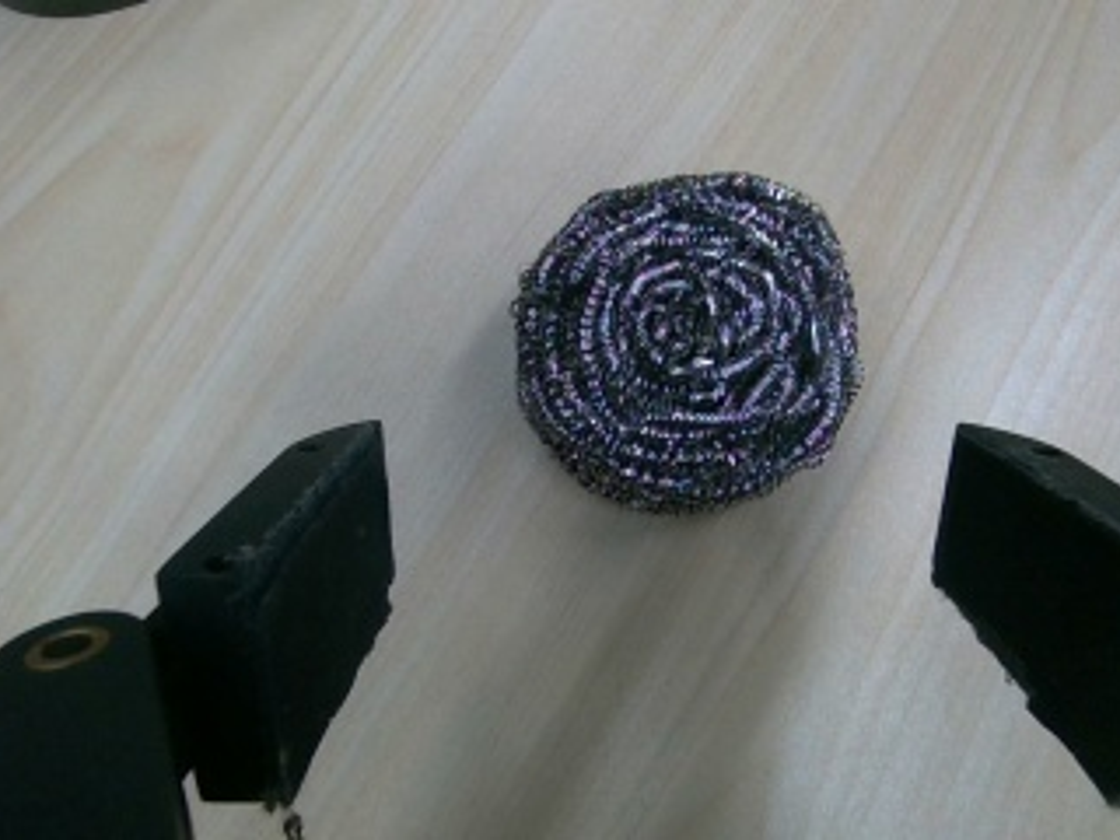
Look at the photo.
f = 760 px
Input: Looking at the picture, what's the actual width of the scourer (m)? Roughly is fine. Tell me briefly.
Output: About 0.05 meters.
